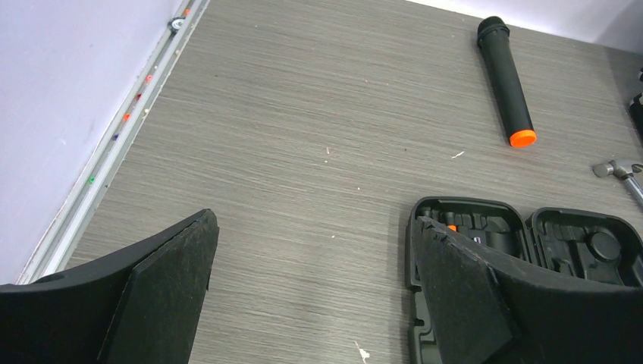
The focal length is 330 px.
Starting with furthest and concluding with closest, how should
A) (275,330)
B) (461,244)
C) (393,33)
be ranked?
(393,33) → (275,330) → (461,244)

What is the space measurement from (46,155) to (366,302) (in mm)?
392

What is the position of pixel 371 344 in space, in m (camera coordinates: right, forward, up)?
(0.052, 0.338, -0.168)

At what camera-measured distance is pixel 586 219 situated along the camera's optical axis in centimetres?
41.0

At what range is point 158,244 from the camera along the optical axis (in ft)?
0.331

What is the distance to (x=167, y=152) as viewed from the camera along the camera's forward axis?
0.409 metres

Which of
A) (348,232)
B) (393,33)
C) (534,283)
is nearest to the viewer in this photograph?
(534,283)

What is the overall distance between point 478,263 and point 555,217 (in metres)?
0.412

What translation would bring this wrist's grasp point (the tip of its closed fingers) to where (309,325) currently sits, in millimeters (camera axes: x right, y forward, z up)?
(-9, 189, -130)

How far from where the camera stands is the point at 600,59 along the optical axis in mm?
601

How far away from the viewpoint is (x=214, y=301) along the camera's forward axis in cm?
33.8

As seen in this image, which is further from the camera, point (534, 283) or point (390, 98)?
point (390, 98)

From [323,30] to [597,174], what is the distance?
18.63 inches

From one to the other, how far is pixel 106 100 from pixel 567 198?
2.137ft

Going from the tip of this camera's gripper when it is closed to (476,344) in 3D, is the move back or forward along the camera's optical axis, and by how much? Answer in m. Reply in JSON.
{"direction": "back", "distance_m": 0.061}

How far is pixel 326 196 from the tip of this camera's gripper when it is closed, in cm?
25.8

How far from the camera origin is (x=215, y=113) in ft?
1.455

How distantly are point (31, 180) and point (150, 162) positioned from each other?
116 mm

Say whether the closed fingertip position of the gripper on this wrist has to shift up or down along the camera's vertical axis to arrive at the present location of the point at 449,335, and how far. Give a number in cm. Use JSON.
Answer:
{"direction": "down", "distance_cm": 3.2}

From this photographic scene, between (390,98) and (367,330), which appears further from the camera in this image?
(390,98)

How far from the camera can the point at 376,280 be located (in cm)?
36.8

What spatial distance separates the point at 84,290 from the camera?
0.064 metres

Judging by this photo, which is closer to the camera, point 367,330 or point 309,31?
point 367,330

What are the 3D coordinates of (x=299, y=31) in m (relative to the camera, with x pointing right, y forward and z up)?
(-0.036, 0.536, 0.248)

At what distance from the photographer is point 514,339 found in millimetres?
71

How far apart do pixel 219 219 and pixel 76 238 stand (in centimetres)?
15.1

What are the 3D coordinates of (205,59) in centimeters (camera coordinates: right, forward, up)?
(-17.2, 48.5, 18.3)
